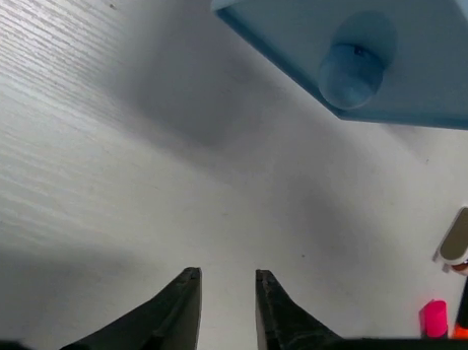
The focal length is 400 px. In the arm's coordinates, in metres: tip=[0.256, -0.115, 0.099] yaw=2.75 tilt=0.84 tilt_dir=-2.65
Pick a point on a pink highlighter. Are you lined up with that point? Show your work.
Pink highlighter: at (435, 318)
Spot straight below the gripper: (139, 227)
Error right in the image ≈ 0.295 m
Error up in the image ≈ -0.135 m
Image right, in the arm's axes = (cos(yaw), sin(yaw)) = (cos(2.75), sin(2.75)) = (-0.924, 0.382)
Image up, in the arm's axes = (-sin(yaw), cos(yaw)) = (-0.382, -0.924)
Move = error right * image right + error up * image up = 0.295 * (-0.924, 0.382) + (-0.135) * (-0.382, -0.924) = (-0.221, 0.237) m
Goal = tip + move = (0.256, -0.115) + (-0.221, 0.237) = (0.035, 0.122) m
Distance to move = sqrt((-0.221)^2 + 0.237^2) = 0.324 m
Lined up (within 0.02 m)? 0.324 >= 0.02, so no
